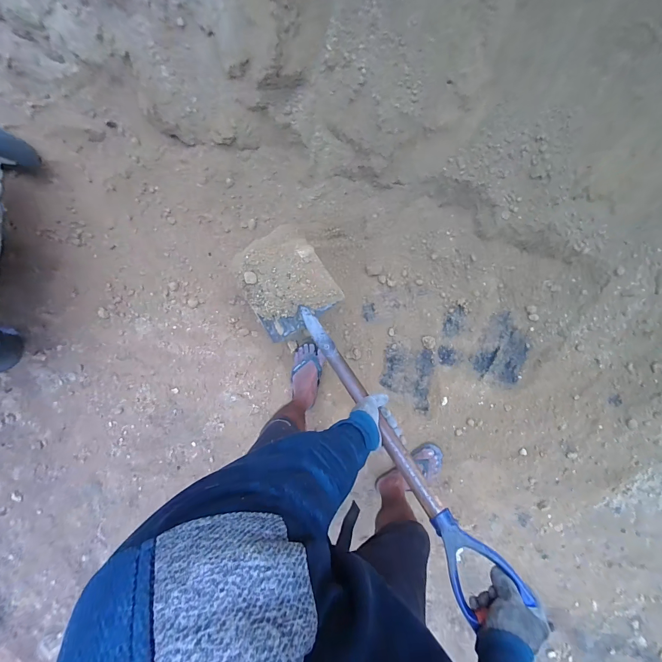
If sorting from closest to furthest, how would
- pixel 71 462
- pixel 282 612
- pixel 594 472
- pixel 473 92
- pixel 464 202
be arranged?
pixel 282 612 < pixel 473 92 < pixel 464 202 < pixel 594 472 < pixel 71 462

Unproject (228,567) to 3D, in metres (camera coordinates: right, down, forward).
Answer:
(-0.048, 0.111, 0.156)

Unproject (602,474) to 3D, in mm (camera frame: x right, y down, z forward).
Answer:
(895, 472, 1094)

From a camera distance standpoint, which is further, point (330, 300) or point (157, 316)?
point (157, 316)

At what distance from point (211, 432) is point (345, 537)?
80.6cm

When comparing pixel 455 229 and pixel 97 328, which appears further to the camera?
pixel 97 328

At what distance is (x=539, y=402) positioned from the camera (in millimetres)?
1110

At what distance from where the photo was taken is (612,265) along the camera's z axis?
3.112ft

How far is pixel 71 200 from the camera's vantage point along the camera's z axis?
3.710ft

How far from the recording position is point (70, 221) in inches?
44.99

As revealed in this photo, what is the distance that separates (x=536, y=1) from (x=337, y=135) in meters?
0.480

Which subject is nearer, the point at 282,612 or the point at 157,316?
the point at 282,612

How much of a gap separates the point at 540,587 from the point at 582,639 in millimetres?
212

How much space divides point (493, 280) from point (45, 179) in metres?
1.521

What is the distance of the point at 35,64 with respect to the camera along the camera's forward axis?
105.3 centimetres

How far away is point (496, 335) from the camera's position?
112.2 centimetres

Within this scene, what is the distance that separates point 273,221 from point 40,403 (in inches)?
43.08

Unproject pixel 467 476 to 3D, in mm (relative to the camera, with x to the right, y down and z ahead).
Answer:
(469, 501, 1142)

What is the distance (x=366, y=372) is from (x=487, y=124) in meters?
0.783

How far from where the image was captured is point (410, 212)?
103.8 cm

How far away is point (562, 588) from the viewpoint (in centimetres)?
110.7

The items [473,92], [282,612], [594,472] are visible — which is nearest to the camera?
[282,612]

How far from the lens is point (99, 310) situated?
119.2 centimetres
